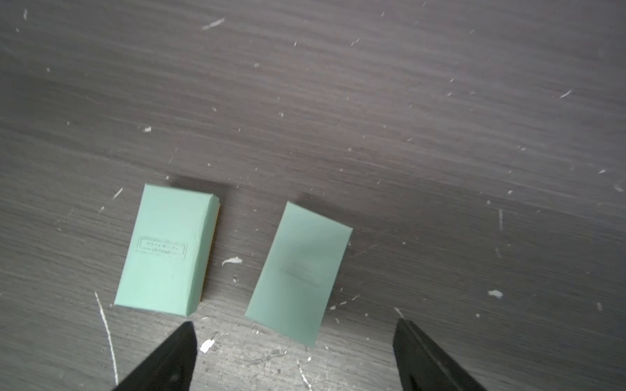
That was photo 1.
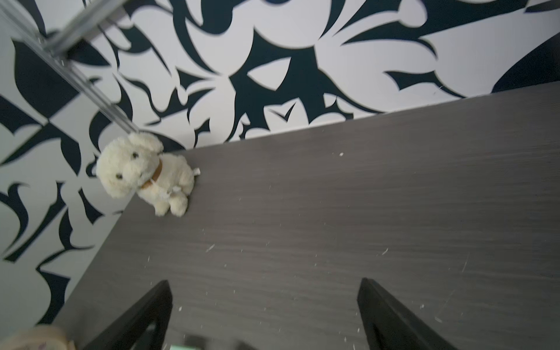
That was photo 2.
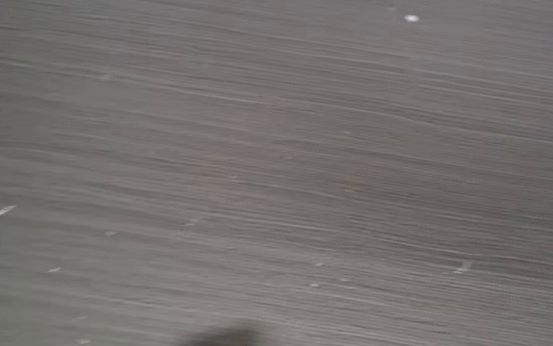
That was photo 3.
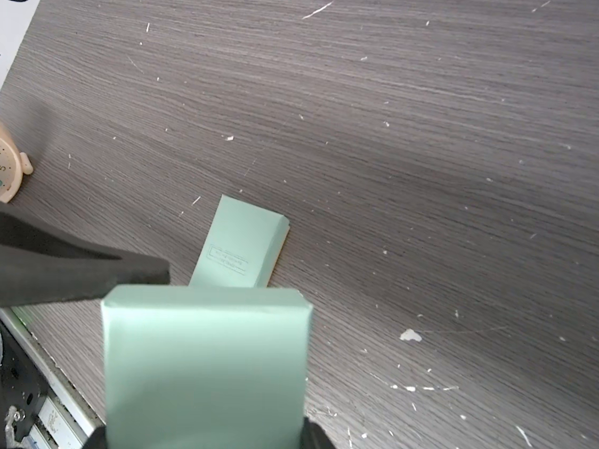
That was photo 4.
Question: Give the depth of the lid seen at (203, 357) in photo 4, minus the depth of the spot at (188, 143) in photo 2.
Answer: -28.1in

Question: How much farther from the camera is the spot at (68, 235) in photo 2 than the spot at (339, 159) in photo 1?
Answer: 14.8in

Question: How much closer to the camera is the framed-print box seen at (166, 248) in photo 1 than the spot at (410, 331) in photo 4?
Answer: 3.1in

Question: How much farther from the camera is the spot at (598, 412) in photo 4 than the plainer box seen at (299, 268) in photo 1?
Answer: 2.1in

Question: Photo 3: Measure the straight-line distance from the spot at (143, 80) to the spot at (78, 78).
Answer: 2.1in

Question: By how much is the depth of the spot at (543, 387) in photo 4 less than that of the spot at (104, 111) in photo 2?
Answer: 18.2in

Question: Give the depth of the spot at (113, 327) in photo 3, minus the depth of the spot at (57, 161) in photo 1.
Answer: 4.4in

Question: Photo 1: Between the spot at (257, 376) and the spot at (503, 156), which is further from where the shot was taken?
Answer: the spot at (503, 156)

